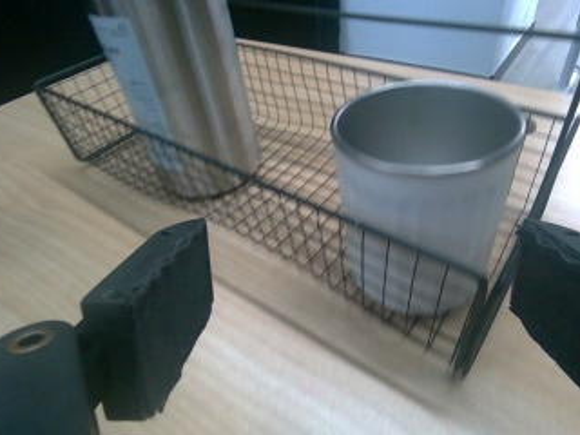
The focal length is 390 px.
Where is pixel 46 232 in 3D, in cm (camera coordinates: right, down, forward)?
(-18.8, 1.2, 32.2)

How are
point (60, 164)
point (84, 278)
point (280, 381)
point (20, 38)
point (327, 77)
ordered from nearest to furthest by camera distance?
point (280, 381) < point (84, 278) < point (60, 164) < point (327, 77) < point (20, 38)

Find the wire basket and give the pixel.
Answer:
(524, 171)

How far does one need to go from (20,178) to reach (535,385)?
440 mm

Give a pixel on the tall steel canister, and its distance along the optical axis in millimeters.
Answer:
(189, 89), 269 millimeters

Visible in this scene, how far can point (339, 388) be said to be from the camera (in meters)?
0.196

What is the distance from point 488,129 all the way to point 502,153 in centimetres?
5.5

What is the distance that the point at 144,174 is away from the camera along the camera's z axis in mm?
363

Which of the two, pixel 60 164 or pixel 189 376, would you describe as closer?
pixel 189 376

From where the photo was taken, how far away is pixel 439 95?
0.208 metres

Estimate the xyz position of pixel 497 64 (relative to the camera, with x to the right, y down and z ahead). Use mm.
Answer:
(877, -649, 1582)

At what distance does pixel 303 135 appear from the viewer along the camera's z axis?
14.97 inches

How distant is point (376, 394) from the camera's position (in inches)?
7.52

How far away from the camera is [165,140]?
0.775 feet

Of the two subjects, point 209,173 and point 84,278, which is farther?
point 209,173

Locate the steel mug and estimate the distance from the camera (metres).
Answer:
[430,194], 0.152 metres

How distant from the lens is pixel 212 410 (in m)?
0.199

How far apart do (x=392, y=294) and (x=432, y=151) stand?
8.7cm

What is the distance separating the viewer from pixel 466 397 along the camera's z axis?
182 mm

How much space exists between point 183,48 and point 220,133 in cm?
6.3
